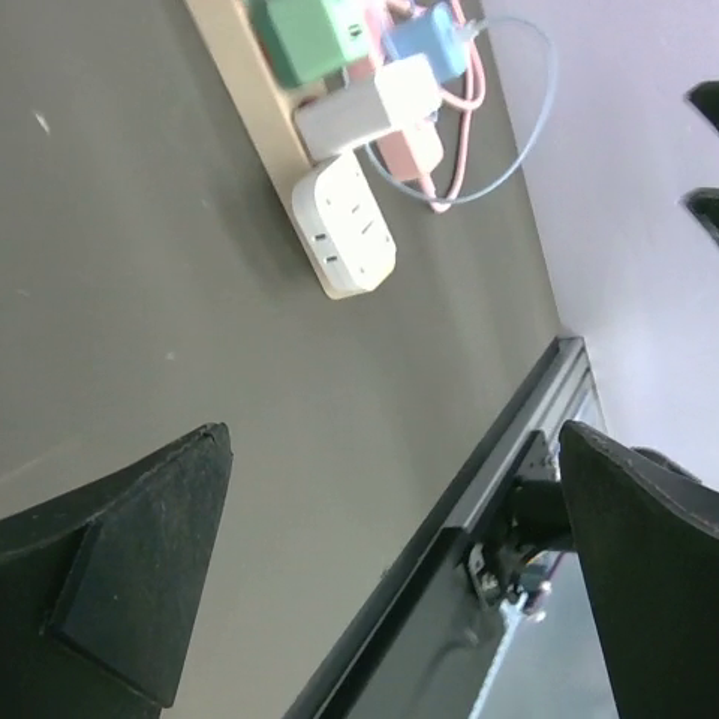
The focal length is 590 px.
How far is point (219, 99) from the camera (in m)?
0.304
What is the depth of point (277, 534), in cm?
31.1
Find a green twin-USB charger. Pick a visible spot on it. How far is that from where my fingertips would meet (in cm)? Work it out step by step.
Where the fingertips would meet: pixel (391, 436), depth: about 14.9 cm
Green twin-USB charger: pixel (312, 38), depth: about 27.4 cm
Forward = object depth - fingertip depth = 27.4 - 14.9 = 12.5 cm
Right of the fingertips: about -3.7 cm
Down from the fingertips: about -17.1 cm
Straight-line distance = sqrt(forward^2 + right^2 + down^2) = sqrt(12.5^2 + (-3.7)^2 + (-17.1)^2) = 21.5 cm
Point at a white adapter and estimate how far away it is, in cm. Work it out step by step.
Position in the image: (345, 235)
Edge pixels: (315, 167), (369, 291)
Apparent size = sqrt((369 - 315)^2 + (291 - 167)^2) = 135 px
Real size: about 6.8 cm
Depth = focal length * real size / apparent size = 590 * 6.8 / 135 = 29.7 cm
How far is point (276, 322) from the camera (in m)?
0.324
